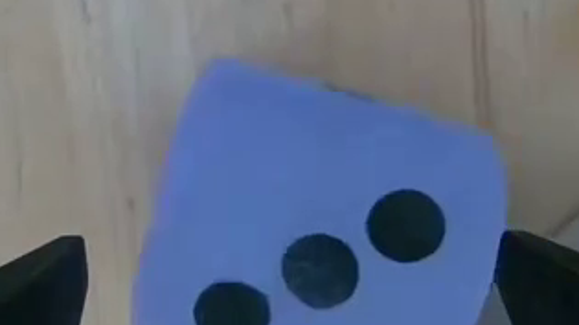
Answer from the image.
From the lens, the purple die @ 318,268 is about 13 cm away.
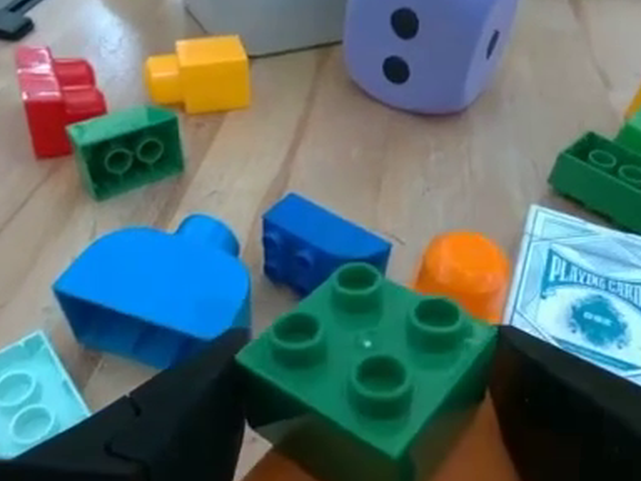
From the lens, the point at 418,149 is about 30 cm away.
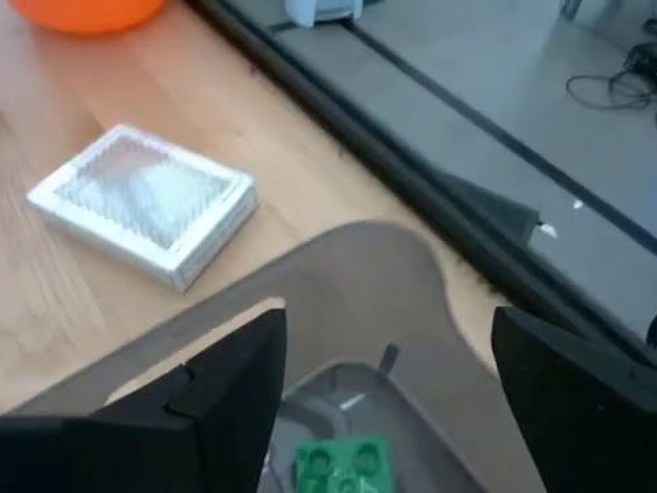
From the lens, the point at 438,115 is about 167 cm away.
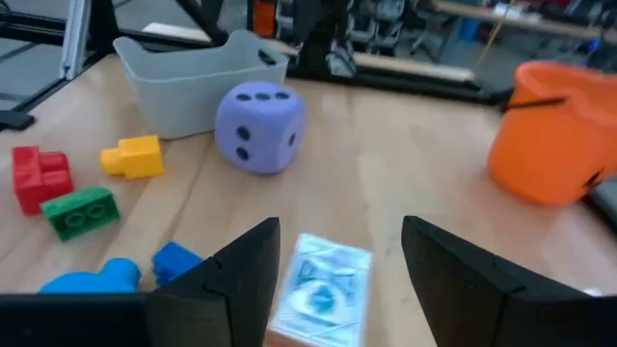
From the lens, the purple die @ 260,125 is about 32 cm away.
